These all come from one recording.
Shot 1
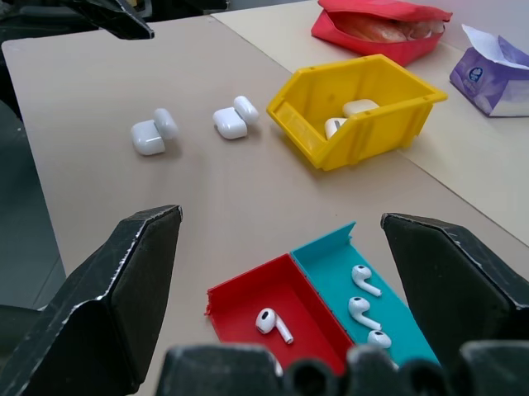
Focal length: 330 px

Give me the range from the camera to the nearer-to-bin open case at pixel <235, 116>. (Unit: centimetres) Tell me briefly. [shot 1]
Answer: 40.6 centimeters from the camera.
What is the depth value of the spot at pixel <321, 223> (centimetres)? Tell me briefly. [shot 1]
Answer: About 32.0 centimeters.
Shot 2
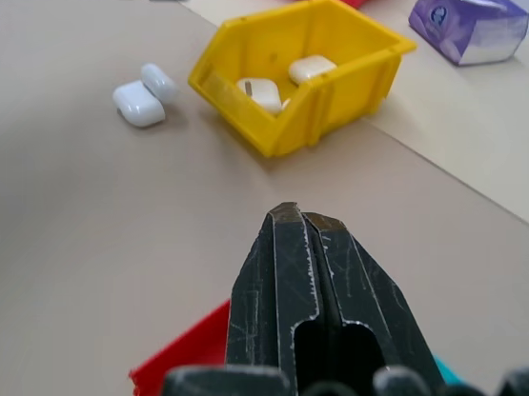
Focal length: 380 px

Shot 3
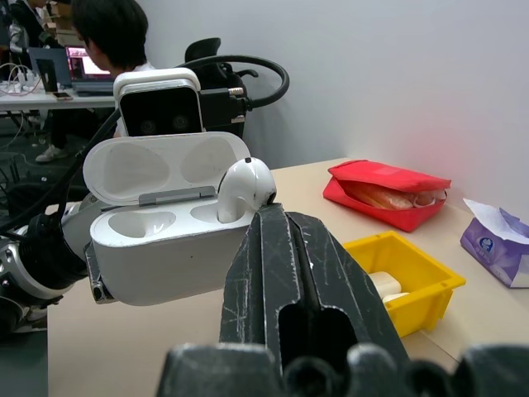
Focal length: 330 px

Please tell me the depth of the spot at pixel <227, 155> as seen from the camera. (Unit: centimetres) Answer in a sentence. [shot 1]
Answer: It's 38.4 centimeters away.
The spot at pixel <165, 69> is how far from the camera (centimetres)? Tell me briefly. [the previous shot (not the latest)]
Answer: About 39.2 centimeters from the camera.
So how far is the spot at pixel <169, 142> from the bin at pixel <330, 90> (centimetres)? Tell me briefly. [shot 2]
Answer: Roughly 14.2 centimeters.
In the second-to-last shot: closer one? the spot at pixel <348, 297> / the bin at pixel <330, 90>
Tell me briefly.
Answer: the spot at pixel <348, 297>
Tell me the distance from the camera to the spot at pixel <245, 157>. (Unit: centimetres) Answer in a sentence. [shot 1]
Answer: Its depth is about 38.4 centimeters.
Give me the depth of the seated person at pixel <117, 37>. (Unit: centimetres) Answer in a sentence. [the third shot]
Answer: Its depth is about 92.9 centimeters.
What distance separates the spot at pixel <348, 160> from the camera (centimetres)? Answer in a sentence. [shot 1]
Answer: It's 37.0 centimeters away.
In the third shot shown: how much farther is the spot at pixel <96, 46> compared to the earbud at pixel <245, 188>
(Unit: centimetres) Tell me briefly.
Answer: Roughly 83.5 centimeters farther from the camera.
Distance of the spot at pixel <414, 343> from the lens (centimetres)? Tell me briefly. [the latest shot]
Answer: Around 37.3 centimeters.
